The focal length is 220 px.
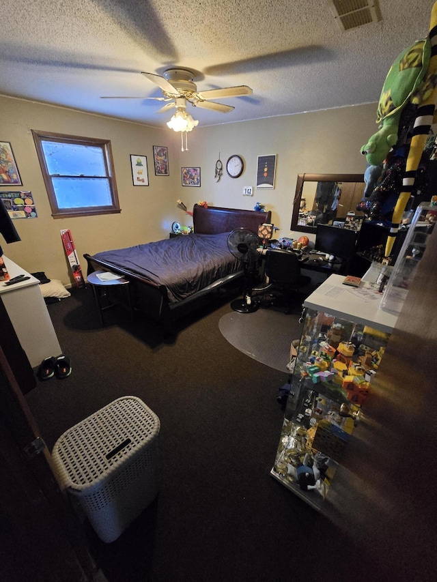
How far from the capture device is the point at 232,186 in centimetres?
396

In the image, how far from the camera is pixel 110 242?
157 inches

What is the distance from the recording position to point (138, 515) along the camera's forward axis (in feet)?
3.88

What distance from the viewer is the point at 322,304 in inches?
41.3

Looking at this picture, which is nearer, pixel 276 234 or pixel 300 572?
pixel 300 572

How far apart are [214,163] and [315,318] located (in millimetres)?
3804

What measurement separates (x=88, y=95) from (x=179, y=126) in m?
1.30

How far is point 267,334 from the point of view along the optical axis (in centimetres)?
262

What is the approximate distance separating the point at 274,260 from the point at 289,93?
1753 mm

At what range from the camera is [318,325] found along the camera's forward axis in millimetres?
1273

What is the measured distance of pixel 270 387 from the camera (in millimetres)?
1933

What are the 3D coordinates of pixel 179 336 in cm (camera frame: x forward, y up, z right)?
(258, -52, -45)

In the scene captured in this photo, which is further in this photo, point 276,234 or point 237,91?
point 276,234

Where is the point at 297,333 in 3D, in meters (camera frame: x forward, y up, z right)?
(2.65, -0.51, 0.93)

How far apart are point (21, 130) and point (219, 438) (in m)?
4.10

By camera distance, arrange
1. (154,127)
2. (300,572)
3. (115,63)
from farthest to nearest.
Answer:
(154,127), (115,63), (300,572)

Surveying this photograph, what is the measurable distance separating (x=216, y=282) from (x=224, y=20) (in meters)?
2.23

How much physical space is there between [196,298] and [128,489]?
190 centimetres

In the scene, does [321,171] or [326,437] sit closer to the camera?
[326,437]

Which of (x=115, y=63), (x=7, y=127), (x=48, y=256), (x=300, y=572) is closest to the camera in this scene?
(x=300, y=572)

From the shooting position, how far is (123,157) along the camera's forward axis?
3.79 m

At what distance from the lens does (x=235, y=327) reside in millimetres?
2744

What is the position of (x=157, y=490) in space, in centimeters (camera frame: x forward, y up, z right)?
(125, -111, -34)
